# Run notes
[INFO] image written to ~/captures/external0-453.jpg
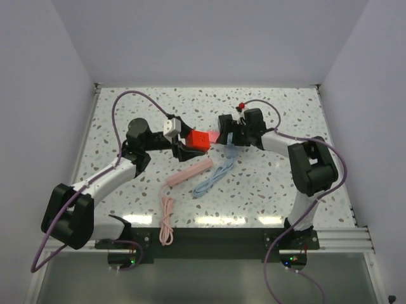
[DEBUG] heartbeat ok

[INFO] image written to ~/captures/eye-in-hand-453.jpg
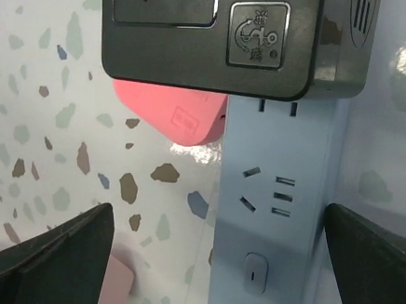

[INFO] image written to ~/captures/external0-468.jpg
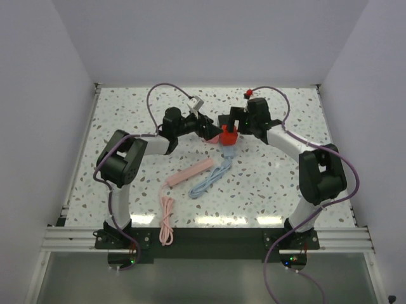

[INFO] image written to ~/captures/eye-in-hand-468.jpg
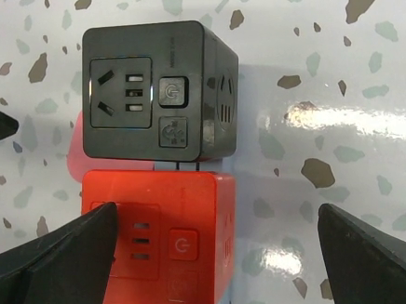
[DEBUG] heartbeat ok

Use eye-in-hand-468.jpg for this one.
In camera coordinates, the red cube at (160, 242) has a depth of 0.149 metres.
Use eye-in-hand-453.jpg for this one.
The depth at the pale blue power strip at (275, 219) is 0.136 metres.
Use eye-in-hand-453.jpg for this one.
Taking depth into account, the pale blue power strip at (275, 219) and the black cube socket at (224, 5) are 0.084 metres apart.
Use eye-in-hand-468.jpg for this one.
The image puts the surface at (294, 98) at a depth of 0.223 metres.
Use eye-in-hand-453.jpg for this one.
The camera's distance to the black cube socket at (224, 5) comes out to 0.079 metres.
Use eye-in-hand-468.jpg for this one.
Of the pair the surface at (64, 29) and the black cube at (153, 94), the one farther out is the surface at (64, 29).
